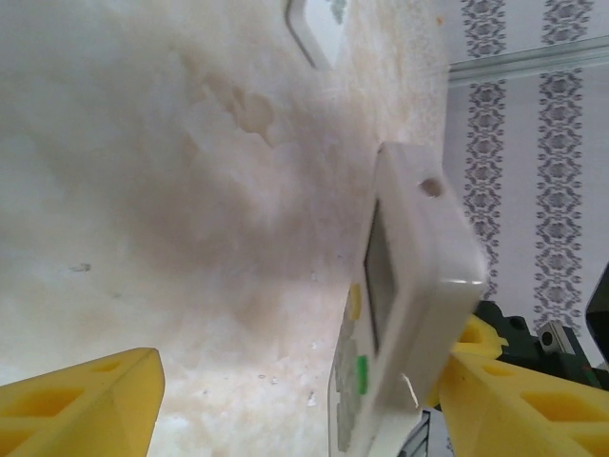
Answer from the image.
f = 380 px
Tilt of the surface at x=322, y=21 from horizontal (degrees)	1 deg
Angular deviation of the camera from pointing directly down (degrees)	61 deg
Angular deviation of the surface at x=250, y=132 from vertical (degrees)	90 deg
